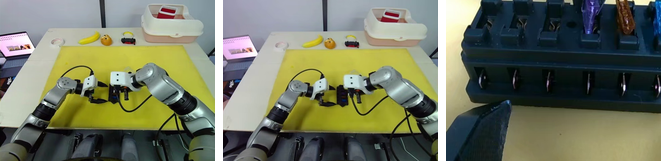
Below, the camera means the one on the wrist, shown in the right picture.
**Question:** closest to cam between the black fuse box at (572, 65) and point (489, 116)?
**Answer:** point (489, 116)

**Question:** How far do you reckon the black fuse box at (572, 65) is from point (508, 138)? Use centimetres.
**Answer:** 4.4

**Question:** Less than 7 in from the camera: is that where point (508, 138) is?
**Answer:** Yes.

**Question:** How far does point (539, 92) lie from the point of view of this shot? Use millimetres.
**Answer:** 112

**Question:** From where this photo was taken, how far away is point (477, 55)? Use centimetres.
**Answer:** 10.7

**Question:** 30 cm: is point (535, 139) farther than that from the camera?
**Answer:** No.

